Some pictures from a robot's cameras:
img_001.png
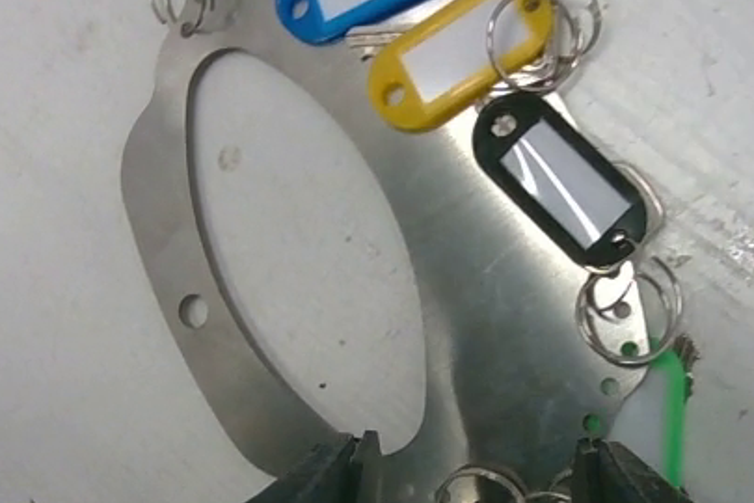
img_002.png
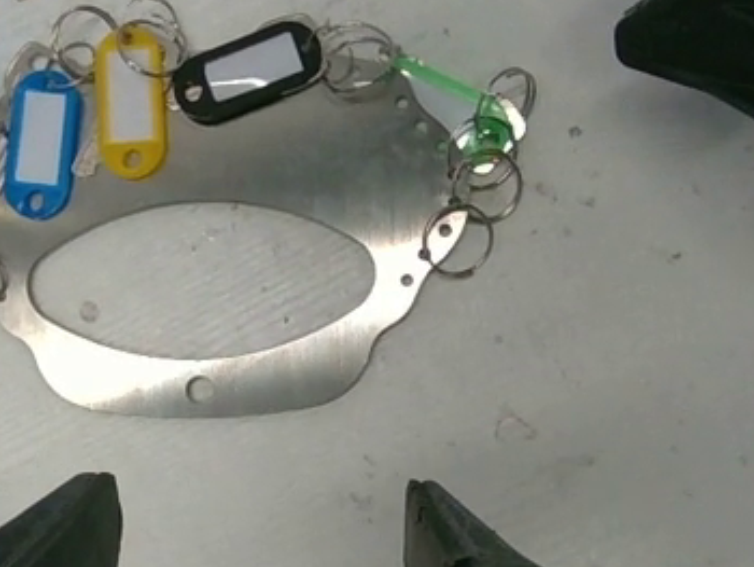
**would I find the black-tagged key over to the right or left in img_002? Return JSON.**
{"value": "left"}

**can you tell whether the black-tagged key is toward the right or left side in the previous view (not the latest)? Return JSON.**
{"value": "right"}

